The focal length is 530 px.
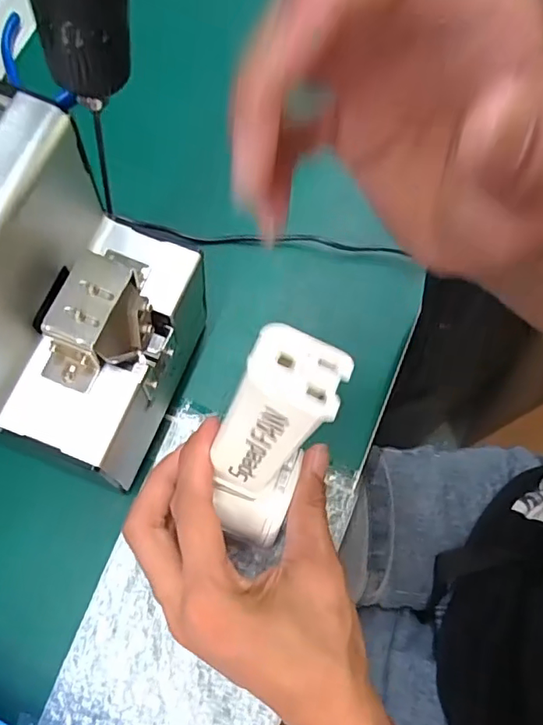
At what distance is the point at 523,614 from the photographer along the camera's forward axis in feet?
1.17

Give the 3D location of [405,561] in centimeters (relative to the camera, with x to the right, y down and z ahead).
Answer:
(10.8, 16.2, 41.4)

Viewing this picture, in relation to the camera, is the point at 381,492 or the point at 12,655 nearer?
the point at 12,655

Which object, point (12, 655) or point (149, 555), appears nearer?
point (149, 555)

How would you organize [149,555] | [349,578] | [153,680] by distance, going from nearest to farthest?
[149,555], [153,680], [349,578]

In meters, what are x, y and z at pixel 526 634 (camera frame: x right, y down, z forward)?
(0.174, 0.187, 0.348)

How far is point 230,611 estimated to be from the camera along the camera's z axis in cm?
20.9

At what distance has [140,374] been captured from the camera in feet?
0.85

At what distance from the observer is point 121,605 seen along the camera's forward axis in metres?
0.28

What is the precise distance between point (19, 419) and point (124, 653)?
0.14 metres

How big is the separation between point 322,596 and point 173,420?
0.15 meters

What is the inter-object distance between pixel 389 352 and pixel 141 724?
26.5 centimetres

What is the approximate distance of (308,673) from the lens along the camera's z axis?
0.700ft

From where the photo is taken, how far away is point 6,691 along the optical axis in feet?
0.85

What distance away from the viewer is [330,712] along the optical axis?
0.22 m

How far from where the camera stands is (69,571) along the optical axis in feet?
1.02

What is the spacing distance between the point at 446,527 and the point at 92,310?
1.088 feet

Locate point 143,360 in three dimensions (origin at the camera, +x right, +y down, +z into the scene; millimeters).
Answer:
(-63, 1, 261)

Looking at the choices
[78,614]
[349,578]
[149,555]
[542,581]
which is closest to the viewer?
[149,555]

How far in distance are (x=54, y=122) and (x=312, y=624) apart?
0.24 meters

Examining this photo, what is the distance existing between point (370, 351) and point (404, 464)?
5.71 inches

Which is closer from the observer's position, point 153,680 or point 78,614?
point 153,680

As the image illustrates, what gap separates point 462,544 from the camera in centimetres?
42.3
